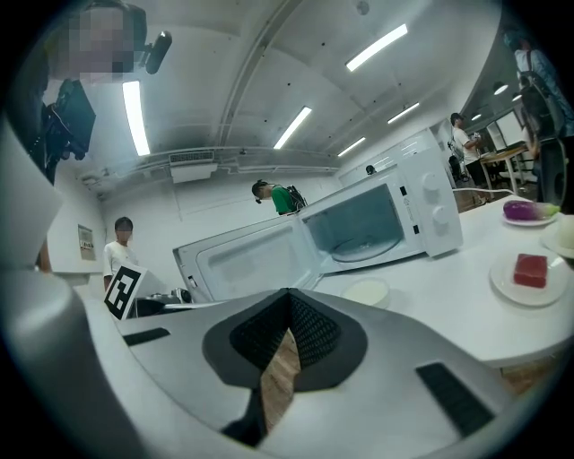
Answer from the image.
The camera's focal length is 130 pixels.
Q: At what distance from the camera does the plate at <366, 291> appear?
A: 0.24 m
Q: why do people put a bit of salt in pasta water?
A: It seasons the pasta as it cooks.
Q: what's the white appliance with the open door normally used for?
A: It's normally used for heating up food and drinks.
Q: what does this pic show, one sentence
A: A fisheye view past a gripper of an open microwave and plates of food-like items on a white table, with people in the room behind.
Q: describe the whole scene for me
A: A gripper is pointed at a white table with an open white microwave on it, and plates holding a purple eggplant-like item and a red block are on the right. Several people are around the room in the background. The room has white walls and long ceiling lights.
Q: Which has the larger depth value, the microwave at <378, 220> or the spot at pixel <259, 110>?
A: the spot at pixel <259, 110>
